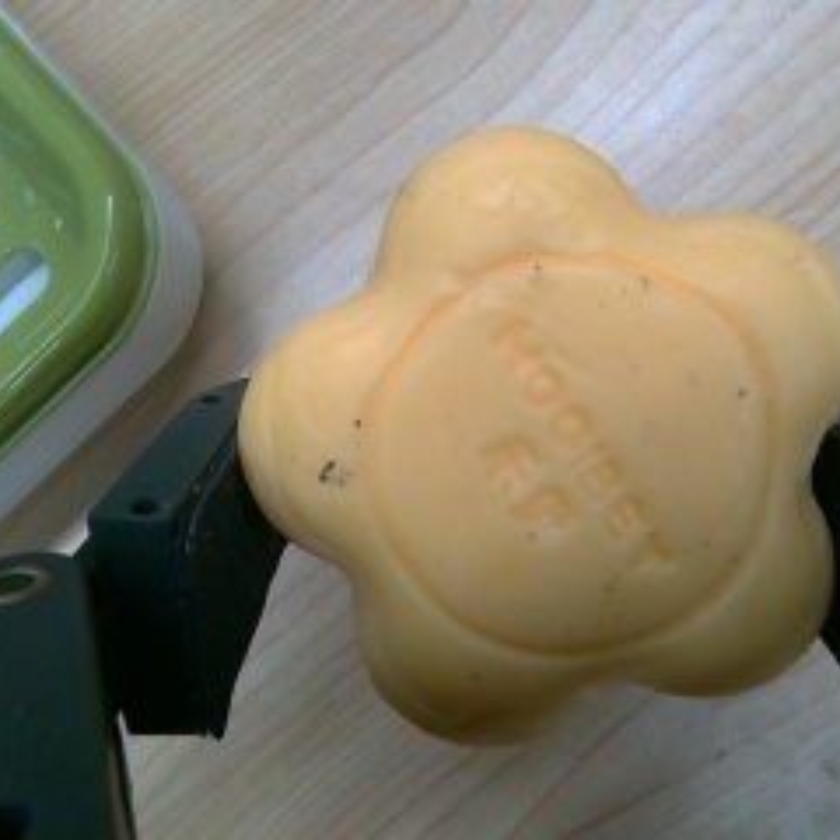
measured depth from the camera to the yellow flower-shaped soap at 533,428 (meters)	0.06
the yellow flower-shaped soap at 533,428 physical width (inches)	2
